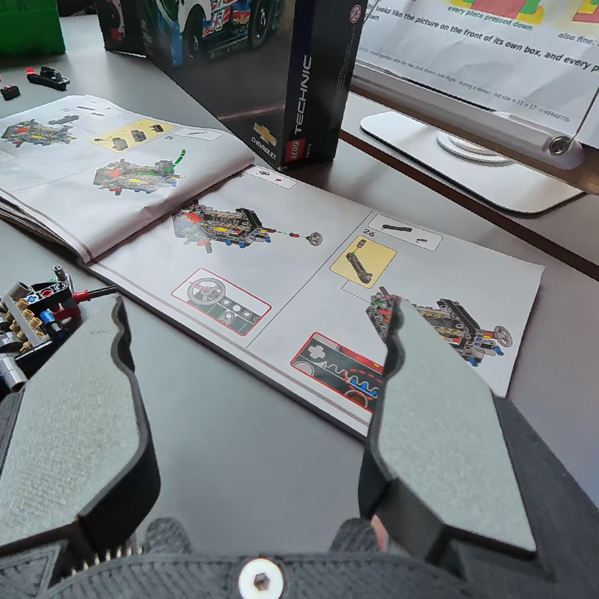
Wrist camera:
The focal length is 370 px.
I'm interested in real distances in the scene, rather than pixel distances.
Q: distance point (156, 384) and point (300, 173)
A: 25.7 centimetres
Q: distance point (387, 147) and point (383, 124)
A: 5.2 centimetres
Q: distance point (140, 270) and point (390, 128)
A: 35.1 centimetres
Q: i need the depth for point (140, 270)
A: 24.2 centimetres
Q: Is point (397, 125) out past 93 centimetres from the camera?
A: No
